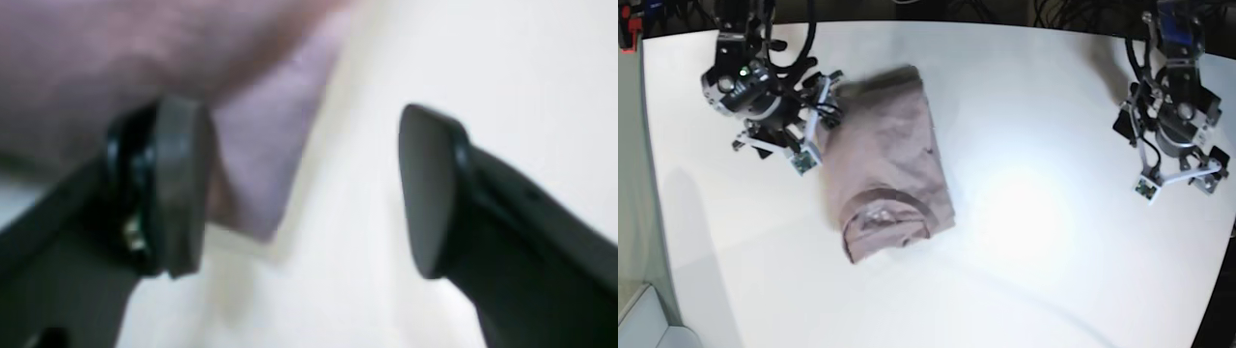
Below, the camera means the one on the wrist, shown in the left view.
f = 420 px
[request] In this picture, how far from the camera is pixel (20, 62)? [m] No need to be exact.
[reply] around 0.12 meters
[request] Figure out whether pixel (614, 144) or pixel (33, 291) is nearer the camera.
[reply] pixel (33, 291)
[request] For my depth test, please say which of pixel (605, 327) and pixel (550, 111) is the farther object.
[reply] pixel (550, 111)
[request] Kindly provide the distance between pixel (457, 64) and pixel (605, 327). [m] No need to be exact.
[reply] around 0.10 meters
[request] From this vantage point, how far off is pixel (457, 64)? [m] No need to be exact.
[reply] around 0.14 meters
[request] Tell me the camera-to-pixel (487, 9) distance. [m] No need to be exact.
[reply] around 0.14 meters
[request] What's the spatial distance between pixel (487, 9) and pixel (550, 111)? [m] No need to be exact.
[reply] around 0.04 meters
